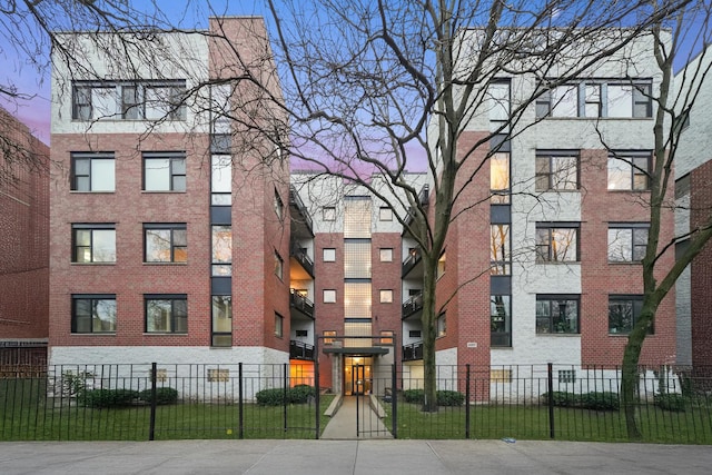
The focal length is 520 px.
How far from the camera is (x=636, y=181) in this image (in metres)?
23.3

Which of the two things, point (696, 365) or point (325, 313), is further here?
point (325, 313)

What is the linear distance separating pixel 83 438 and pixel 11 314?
19521 mm

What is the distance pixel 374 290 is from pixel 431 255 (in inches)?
919

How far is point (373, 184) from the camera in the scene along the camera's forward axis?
37656 millimetres

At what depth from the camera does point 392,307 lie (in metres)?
37.4

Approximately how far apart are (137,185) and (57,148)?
3818mm

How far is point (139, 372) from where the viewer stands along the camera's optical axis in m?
21.5

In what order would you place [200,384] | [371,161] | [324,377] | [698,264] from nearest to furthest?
[371,161]
[200,384]
[698,264]
[324,377]

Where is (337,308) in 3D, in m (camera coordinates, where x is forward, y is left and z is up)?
(37.34, 1.31, -5.09)

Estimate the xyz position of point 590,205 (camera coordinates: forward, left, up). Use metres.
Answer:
(23.02, -10.31, 1.42)

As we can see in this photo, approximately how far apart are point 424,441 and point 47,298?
27309 millimetres

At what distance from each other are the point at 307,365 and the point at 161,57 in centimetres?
2814

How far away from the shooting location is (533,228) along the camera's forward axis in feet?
75.9

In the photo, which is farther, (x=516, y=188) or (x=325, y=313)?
(x=325, y=313)

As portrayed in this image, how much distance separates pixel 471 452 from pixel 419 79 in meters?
7.19

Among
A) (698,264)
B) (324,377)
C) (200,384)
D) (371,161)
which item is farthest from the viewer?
(324,377)

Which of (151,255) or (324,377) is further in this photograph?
(324,377)

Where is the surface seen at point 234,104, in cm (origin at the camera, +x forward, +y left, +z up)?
(994, 232, 254)

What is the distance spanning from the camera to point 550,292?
22.9 meters

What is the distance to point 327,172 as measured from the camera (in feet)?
43.4

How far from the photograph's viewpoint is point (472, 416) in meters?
15.5

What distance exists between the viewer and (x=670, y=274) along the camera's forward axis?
12.7 metres
